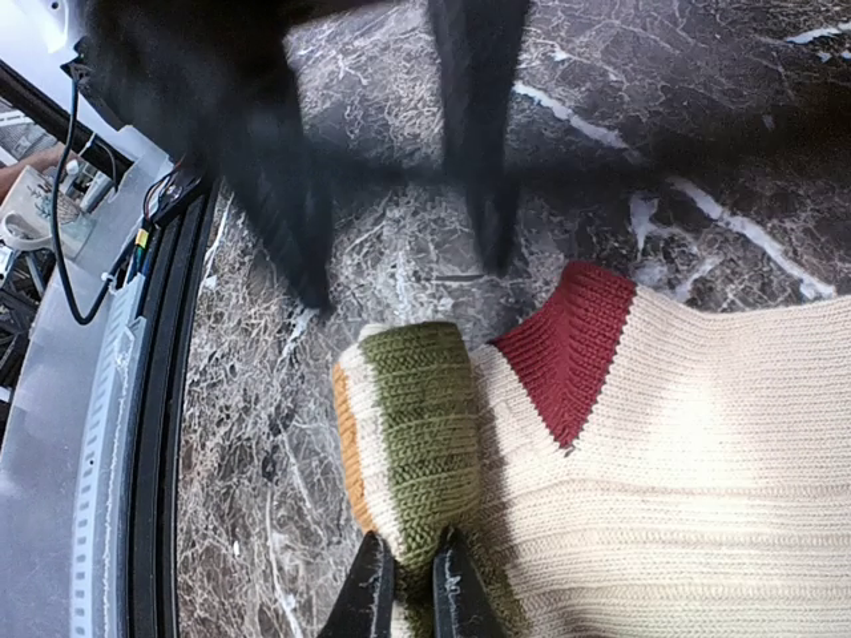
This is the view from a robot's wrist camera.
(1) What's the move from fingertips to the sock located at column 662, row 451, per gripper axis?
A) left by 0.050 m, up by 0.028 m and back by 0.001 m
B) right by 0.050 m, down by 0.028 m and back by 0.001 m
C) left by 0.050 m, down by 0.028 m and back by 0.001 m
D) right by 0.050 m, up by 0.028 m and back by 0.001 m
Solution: D)
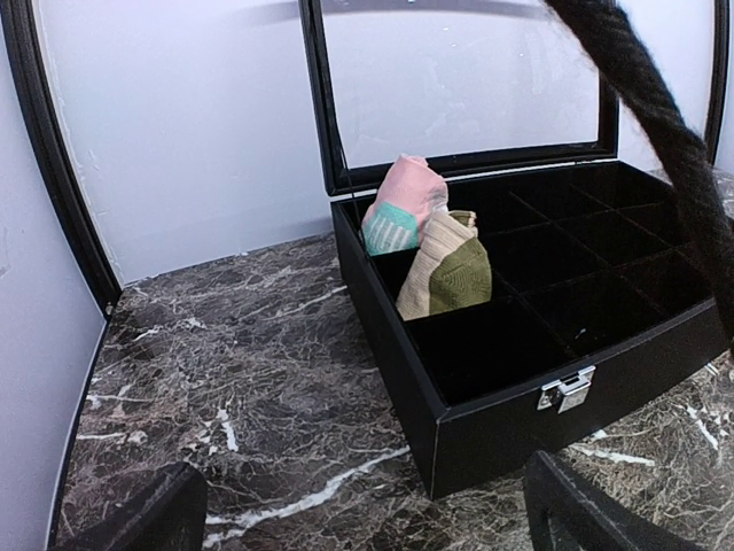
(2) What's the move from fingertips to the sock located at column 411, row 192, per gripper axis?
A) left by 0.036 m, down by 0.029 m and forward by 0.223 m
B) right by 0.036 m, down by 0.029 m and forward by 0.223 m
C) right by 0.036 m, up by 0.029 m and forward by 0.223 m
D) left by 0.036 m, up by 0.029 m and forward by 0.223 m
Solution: C)
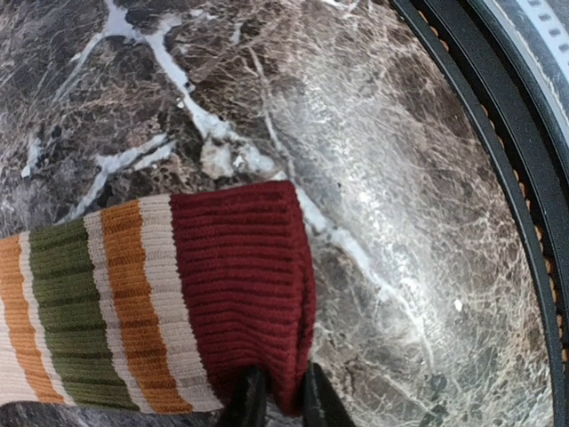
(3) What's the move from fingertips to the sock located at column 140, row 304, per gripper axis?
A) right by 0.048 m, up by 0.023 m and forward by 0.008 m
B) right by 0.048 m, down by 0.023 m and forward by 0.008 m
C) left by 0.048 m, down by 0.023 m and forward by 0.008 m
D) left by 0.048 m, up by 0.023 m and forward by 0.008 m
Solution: D)
